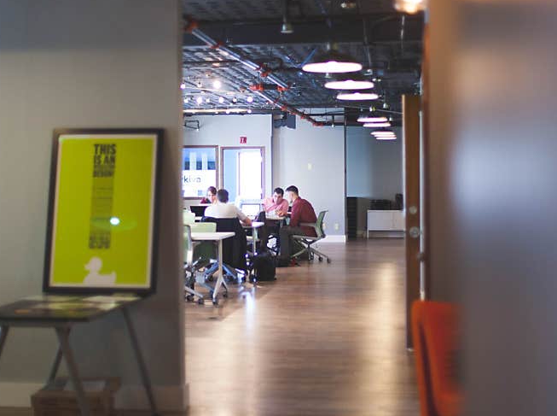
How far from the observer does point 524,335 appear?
4.49 ft

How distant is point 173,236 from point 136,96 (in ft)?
3.33

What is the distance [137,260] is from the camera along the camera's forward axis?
543 centimetres

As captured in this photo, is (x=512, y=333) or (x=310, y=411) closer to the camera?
(x=512, y=333)

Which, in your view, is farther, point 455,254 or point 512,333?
point 455,254

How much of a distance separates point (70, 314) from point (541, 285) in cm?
352

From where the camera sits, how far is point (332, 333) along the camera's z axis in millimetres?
8331

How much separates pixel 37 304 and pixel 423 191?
3362 millimetres

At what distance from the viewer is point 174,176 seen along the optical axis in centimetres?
559

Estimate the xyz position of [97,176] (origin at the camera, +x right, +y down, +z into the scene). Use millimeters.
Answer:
(-1254, -219, 5535)

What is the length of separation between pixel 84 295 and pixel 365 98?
7.88 m

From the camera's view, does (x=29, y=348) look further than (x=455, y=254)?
Yes

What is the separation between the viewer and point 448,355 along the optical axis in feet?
12.4

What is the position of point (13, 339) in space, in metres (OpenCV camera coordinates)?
(-1.90, 0.94, 5.66)

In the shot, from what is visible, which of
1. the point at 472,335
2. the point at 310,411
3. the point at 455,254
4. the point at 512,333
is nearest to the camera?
the point at 512,333

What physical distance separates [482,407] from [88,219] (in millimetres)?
4018

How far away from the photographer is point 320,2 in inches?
395

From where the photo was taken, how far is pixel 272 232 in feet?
53.4

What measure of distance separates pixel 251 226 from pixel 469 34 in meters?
11.1

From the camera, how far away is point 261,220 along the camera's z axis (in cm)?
1507

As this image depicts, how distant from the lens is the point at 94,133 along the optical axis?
18.4ft

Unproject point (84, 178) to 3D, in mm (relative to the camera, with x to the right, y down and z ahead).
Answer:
(-1353, -207, 5549)

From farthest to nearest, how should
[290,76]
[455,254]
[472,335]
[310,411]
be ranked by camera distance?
[290,76]
[310,411]
[455,254]
[472,335]
